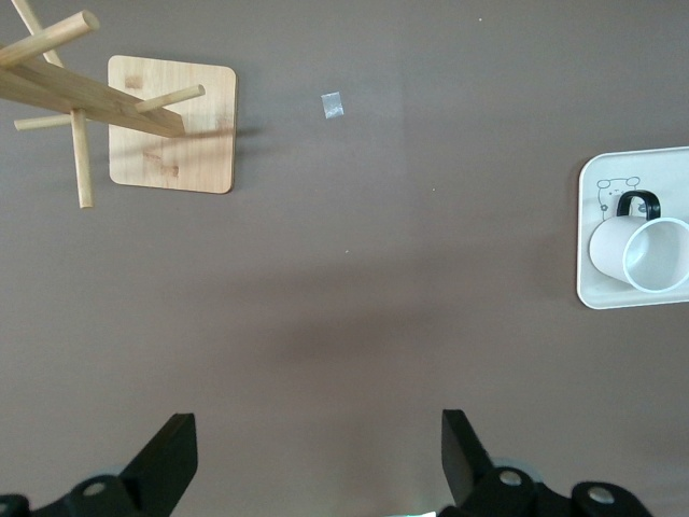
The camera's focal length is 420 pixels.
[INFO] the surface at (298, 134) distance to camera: 549 mm.
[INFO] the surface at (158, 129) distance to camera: 480 mm.
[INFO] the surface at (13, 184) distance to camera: 554 mm.
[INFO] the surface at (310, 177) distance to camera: 561 mm.
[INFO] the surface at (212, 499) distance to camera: 651 mm.
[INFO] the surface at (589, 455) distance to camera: 650 mm.
